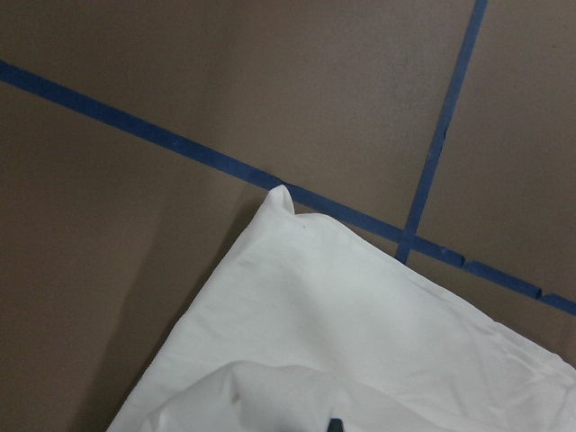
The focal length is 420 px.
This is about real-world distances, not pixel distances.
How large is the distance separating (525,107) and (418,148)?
10.0cm

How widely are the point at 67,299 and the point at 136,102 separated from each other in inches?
4.51

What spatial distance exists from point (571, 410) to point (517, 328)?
0.280 ft

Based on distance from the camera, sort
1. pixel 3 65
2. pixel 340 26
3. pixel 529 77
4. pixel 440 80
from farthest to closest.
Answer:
pixel 529 77
pixel 440 80
pixel 340 26
pixel 3 65

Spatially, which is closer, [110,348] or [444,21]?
[110,348]

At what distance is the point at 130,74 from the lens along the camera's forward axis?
234 millimetres

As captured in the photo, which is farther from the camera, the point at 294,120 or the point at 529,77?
the point at 529,77

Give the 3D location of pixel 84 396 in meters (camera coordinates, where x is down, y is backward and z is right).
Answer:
(0.098, -0.229, -0.112)

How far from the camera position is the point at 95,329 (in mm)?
230

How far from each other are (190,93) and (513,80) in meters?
0.238

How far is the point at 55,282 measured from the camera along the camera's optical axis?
224mm

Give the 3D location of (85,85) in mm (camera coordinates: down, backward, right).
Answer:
(-72, -227, -110)

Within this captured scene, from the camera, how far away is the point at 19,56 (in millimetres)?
218

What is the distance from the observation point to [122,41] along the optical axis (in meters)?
0.233

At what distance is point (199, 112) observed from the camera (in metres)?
0.245

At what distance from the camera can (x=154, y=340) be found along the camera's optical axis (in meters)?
0.239

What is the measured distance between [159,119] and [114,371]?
0.144m

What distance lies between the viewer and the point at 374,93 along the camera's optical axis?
278mm

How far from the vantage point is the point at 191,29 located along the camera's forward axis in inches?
9.59

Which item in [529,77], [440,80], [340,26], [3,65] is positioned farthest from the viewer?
[529,77]

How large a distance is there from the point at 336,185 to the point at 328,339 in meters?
0.097

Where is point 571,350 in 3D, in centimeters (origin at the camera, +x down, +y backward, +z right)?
(10.4, -32.9, 22.3)

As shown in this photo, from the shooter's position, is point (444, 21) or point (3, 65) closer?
point (3, 65)
